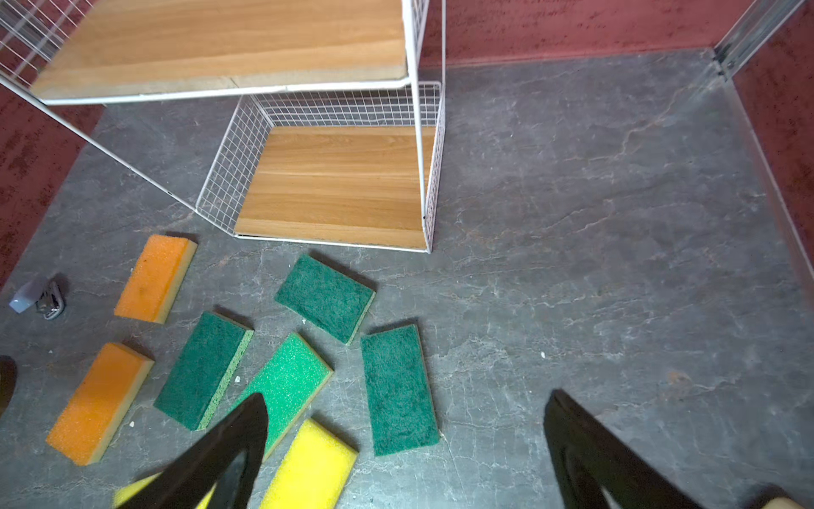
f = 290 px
> left or right to line up w/ the dark green sponge at <318, 292>?
A) right B) left
B
> How far forward must the end effector still travel before its fingertips come level with the dark green sponge at <318, 292>?
A) 10 in B) 20 in
A
